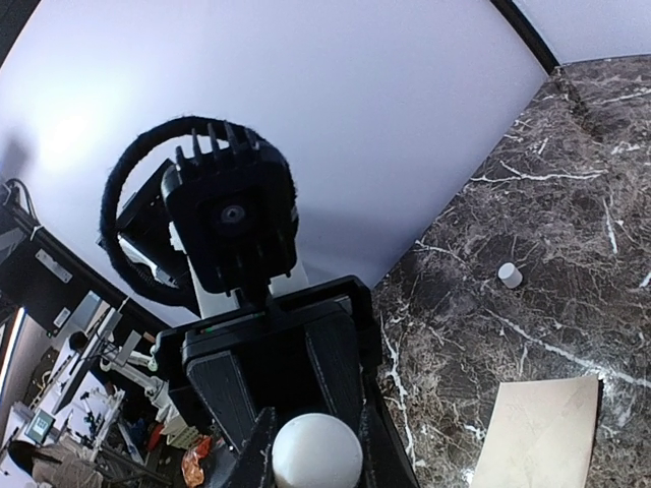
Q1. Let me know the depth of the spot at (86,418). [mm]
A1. I'd estimate 2802mm.

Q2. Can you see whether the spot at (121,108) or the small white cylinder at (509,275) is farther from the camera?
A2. Farther: the spot at (121,108)

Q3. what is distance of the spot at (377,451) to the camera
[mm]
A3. Looks like 68mm.

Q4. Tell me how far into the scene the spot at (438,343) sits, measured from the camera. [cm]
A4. 42.5cm.

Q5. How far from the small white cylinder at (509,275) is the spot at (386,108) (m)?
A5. They're about 0.385m apart.

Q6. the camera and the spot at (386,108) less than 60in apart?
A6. Yes

